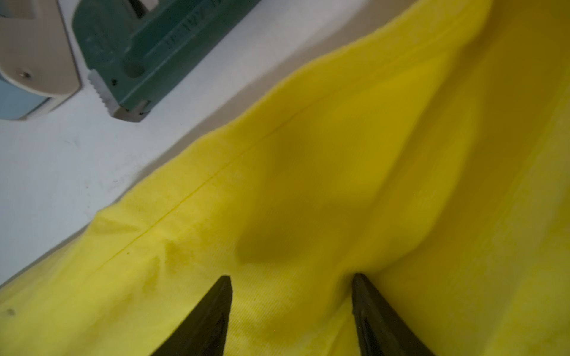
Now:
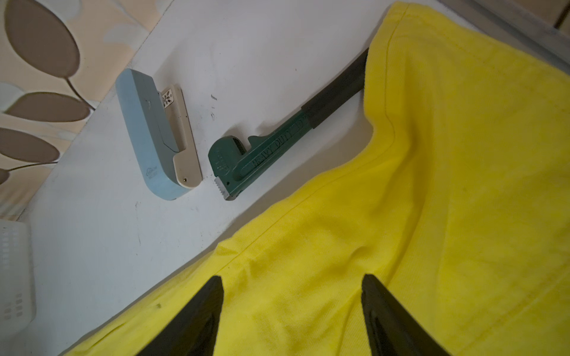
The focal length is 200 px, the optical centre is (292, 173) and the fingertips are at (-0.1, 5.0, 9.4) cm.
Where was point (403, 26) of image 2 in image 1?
out of view
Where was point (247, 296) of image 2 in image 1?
[157, 304]
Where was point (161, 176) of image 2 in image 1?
out of view
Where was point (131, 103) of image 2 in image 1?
out of view
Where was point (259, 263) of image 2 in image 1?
[182, 248]
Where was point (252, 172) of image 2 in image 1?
[162, 59]
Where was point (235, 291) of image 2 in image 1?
[136, 294]
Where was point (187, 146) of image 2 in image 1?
[40, 15]
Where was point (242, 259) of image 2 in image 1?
[154, 240]
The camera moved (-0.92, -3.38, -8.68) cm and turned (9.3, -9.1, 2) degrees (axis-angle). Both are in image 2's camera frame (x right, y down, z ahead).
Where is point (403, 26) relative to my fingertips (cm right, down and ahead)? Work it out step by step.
Match in image 1: out of view, so can't triangulate
Estimated depth ≈ 16.6 cm
Right of the camera ≈ 9.2 cm
Down from the camera ≈ -11.5 cm
Offset = (right, down, depth) − fingertips = (9.2, -11.5, 16.6) − (-0.1, 5.0, 9.4) = (9.3, -16.5, 7.2) cm
Between the fingers? no
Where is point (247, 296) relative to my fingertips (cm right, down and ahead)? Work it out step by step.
Match in image 1: (157, 304)
Lens distortion: small
With the camera's turn undone = (157, 304) rotated by (-9.3, 9.1, -2) degrees = (191, 345)
Shift in x = 191 − 247 = -56 px
Pixels from centre = 191 − 292 = -101 px
Depth = (focal length × move right − pixels from centre × move ahead) ÷ shift = (200 × (-0.92) − (-101) × (-8.68)) ÷ (-56) = (-184 − 876.68) ÷ (-56) = -1060.68 ÷ (-56) = 18.9 cm
Right of the camera ≈ -4.2 cm
Down from the camera ≈ 10.9 cm
Offset = (right, down, depth) − fingertips = (-4.2, 10.9, 18.9) − (-0.1, 5.0, 9.4) = (-4.1, 5.9, 9.5) cm
Between the fingers? no
